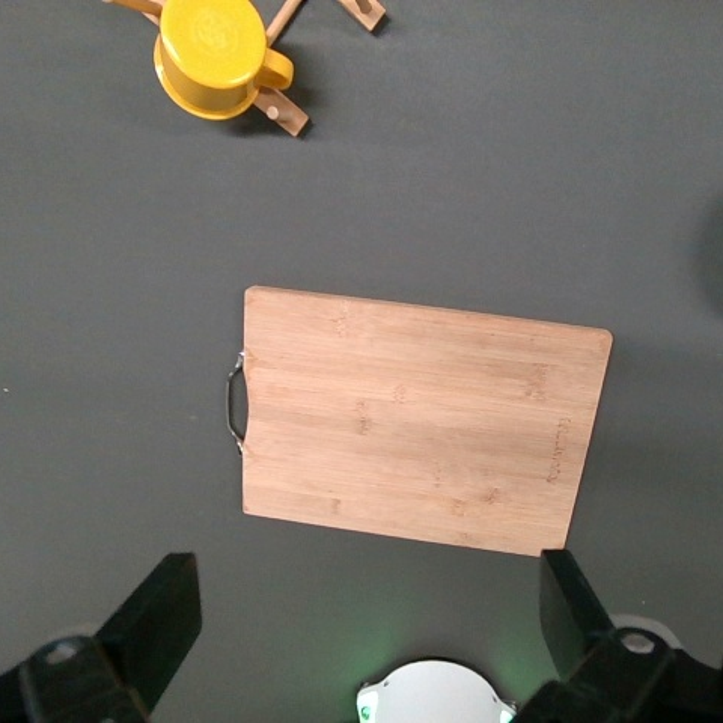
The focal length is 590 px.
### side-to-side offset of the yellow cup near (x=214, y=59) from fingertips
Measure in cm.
Left by 11.7 cm

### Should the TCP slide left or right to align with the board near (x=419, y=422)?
Right

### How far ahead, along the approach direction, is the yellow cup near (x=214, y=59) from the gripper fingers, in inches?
Roughly 9.3 in

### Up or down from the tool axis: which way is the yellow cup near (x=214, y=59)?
Up

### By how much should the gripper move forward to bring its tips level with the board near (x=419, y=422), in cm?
Roughly 38.9 cm

